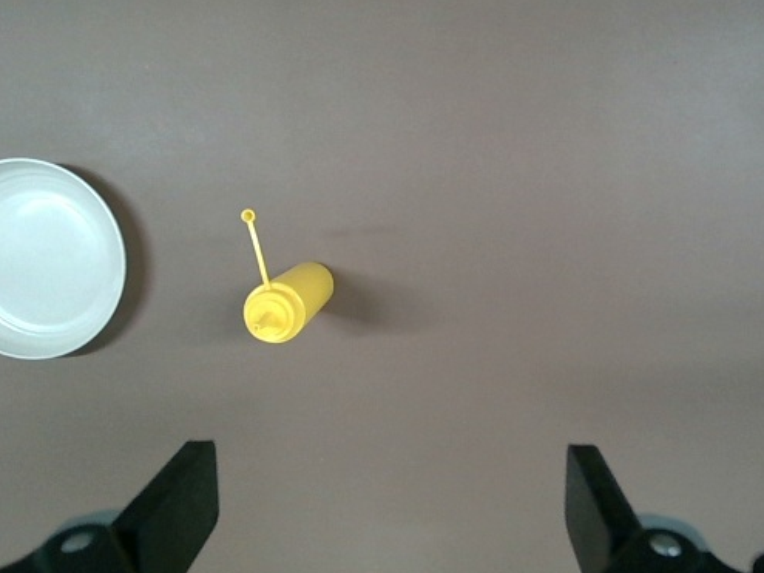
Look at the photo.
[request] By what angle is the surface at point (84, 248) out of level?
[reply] 1 degree
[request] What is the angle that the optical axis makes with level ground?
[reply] 78 degrees
